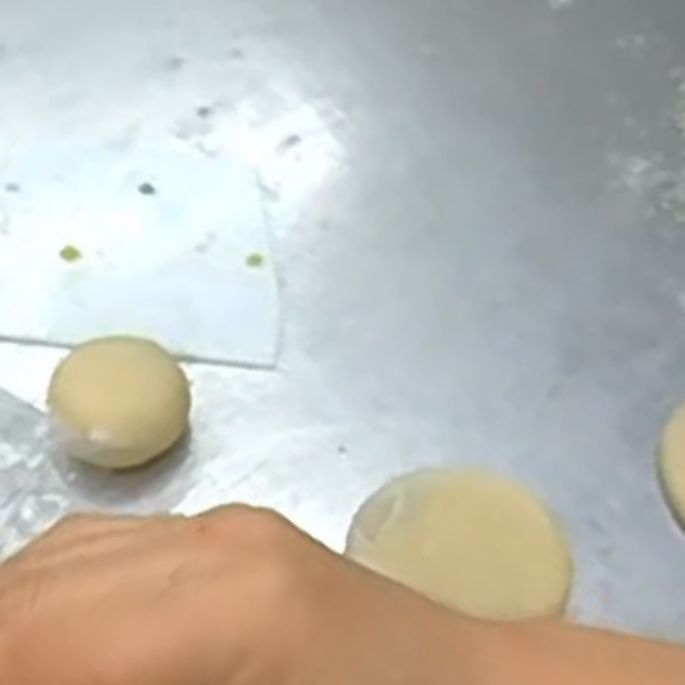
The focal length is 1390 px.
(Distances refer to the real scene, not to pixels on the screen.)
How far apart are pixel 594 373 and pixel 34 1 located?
274 mm

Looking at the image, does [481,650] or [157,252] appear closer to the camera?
[481,650]

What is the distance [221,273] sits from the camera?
50.0cm

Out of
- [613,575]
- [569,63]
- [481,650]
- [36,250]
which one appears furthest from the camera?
[569,63]

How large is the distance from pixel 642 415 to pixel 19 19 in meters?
0.292

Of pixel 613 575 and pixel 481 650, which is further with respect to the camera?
pixel 613 575

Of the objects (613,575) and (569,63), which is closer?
(613,575)

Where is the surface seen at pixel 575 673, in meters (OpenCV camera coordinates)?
(0.051, 0.072, 0.303)

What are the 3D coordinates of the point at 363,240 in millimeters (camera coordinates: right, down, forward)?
(8, -37, 512)

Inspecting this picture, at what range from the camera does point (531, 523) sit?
1.459 feet

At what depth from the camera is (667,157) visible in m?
0.541

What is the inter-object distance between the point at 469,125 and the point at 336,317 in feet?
0.345

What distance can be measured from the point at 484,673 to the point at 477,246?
25.0 centimetres

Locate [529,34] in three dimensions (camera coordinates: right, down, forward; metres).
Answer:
(0.077, -0.127, 0.573)

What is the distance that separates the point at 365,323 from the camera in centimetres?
49.2

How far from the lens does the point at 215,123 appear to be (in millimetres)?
537

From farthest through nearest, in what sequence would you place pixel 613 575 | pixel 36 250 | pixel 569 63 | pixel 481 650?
1. pixel 569 63
2. pixel 36 250
3. pixel 613 575
4. pixel 481 650

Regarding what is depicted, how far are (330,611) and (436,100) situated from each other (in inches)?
12.78

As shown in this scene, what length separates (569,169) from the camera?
53.5cm

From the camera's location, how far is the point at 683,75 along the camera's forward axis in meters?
0.563

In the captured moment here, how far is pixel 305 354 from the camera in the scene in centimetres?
48.5

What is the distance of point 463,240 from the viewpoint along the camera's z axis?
51.6 cm

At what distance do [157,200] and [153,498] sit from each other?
118 mm
